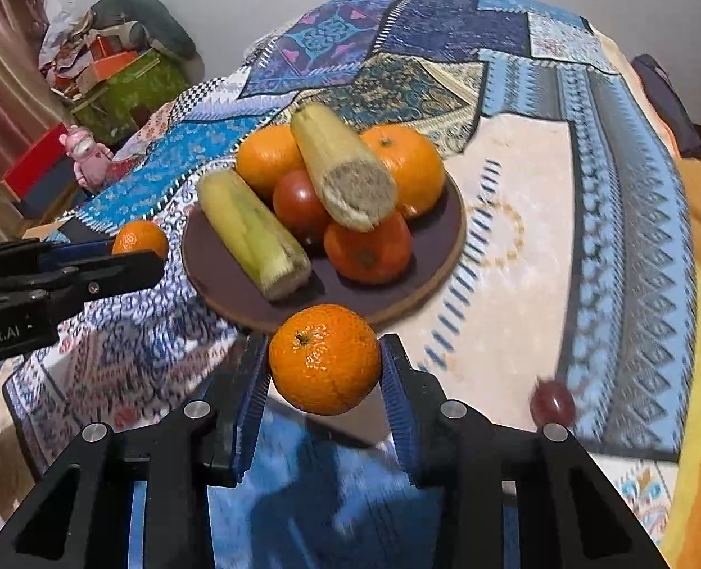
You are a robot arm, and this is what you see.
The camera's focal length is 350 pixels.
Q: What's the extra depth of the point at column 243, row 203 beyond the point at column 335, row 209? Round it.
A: Around 0.05 metres.
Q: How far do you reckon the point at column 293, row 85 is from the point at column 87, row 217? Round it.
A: Around 0.32 metres.
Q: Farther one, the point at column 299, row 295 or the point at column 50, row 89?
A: The point at column 50, row 89.
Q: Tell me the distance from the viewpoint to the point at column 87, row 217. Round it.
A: Around 0.32 metres.
